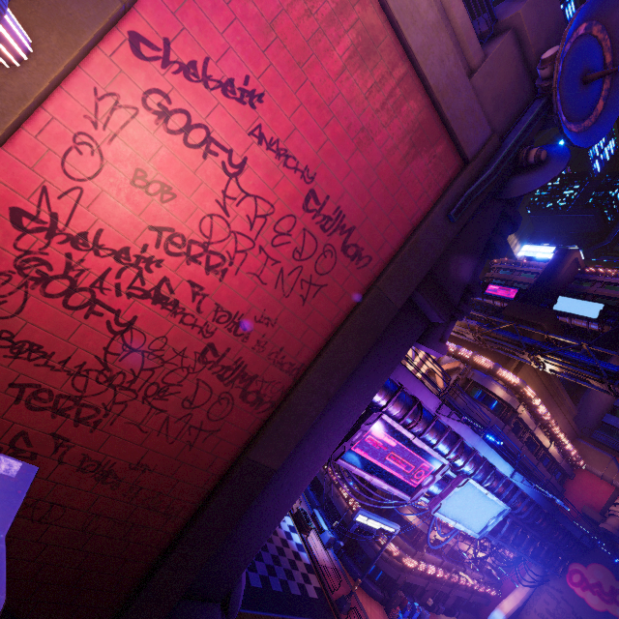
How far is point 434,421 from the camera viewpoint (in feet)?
52.7

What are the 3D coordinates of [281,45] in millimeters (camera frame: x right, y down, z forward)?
(-615, -5881, 6906)

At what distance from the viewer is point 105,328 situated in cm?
682

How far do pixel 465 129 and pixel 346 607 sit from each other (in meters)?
30.3

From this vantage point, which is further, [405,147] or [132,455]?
[405,147]

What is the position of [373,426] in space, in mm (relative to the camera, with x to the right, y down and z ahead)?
(2856, 5175, 13742)

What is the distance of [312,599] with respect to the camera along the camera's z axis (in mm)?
22000

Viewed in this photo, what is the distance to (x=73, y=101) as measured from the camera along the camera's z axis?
5691 millimetres

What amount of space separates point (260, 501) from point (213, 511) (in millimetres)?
2590

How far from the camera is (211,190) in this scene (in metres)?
7.02

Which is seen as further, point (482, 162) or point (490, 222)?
point (490, 222)

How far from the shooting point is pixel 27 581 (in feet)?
24.4

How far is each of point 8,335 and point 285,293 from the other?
5.87 meters

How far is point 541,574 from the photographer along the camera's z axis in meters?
33.2

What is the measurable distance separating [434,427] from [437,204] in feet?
39.9

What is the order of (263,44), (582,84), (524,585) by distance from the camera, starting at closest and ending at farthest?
(263,44) < (582,84) < (524,585)

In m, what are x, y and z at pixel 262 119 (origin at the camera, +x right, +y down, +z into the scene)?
(-1.08, -4.37, 7.11)

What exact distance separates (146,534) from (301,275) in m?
8.24

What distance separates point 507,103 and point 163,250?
1191cm

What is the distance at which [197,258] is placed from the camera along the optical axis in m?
7.26

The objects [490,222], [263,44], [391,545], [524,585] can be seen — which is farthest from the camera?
[524,585]

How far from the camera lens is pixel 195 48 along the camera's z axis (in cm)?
626

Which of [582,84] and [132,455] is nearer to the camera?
[132,455]
